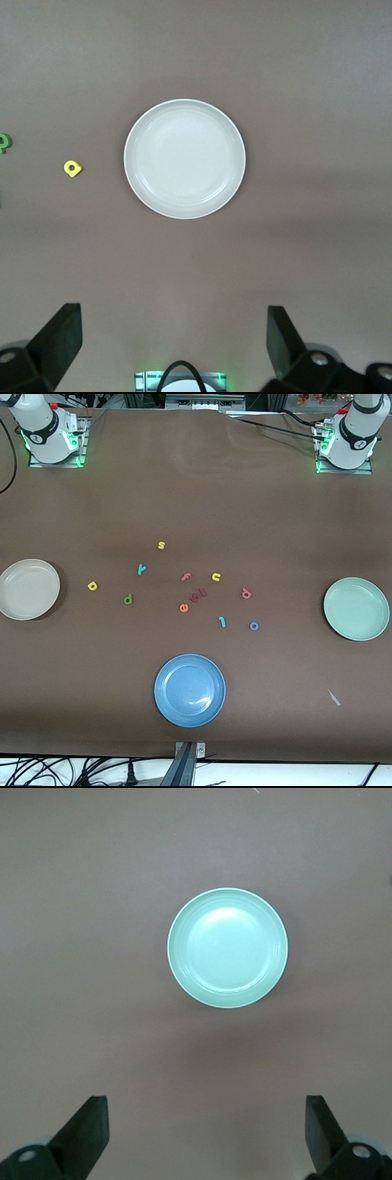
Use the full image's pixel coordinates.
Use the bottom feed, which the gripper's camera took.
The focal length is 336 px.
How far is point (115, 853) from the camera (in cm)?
54.6
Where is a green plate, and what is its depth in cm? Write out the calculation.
Position in the image: (227, 948)
Edge pixels: (184, 905), (270, 990)
Size in the image = √((270 - 184)² + (990 - 905)²) = 121 px
Physical size ≈ 19.8 cm
Distance = focal length · physical size / size in the image = 336 · 19.8 / 121 = 55.0 cm
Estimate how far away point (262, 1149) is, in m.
0.63
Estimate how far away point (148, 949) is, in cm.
57.3
